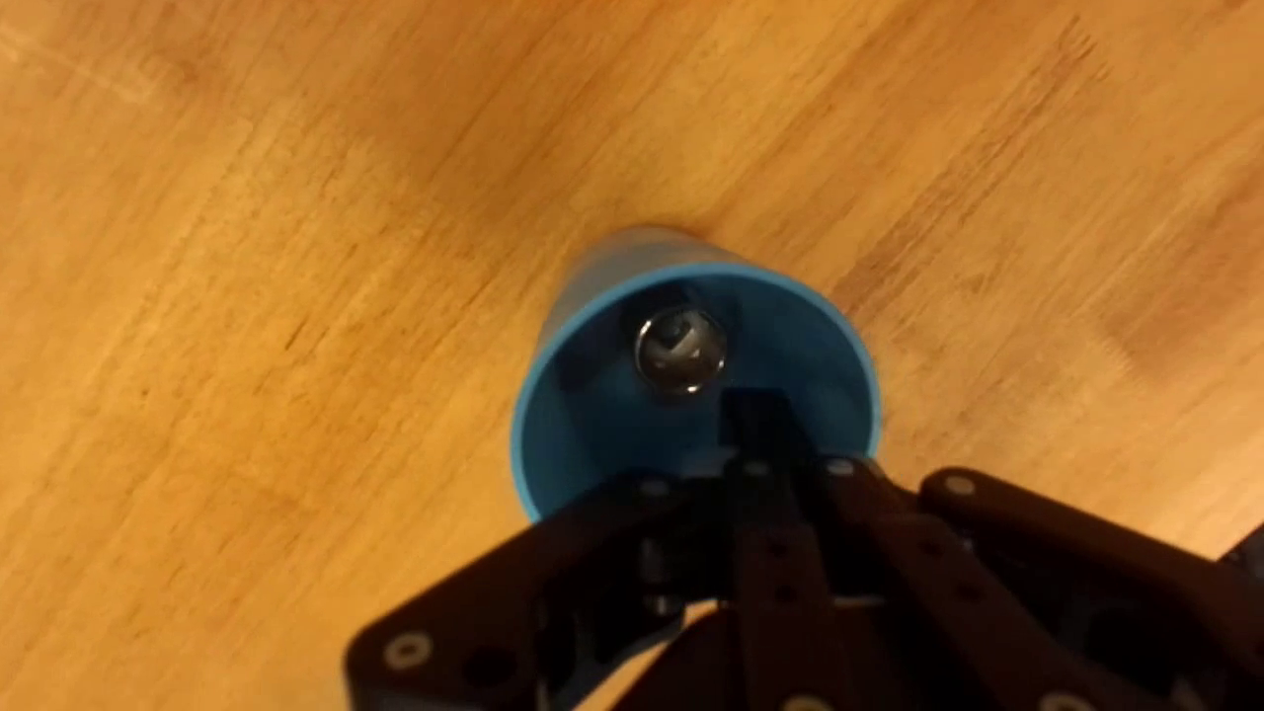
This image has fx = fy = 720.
The span of the silver block from edge to edge is 1.1 inches.
